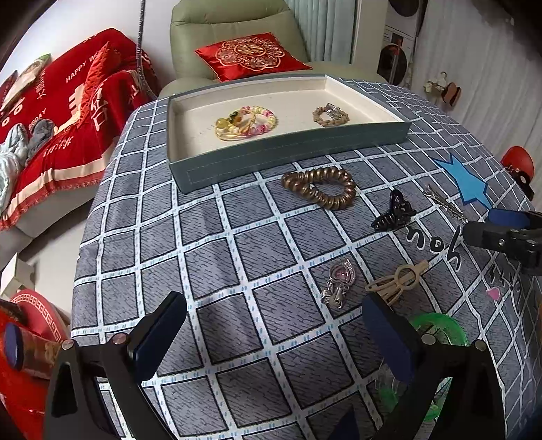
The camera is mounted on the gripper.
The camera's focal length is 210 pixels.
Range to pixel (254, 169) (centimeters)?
It's 19.1cm away.

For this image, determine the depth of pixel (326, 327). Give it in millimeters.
111mm, roughly.

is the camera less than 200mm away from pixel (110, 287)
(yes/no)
Yes.

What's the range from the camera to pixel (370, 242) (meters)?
0.148m from the camera.

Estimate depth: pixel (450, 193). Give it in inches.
I'd estimate 7.3in.

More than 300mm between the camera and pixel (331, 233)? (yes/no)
No.

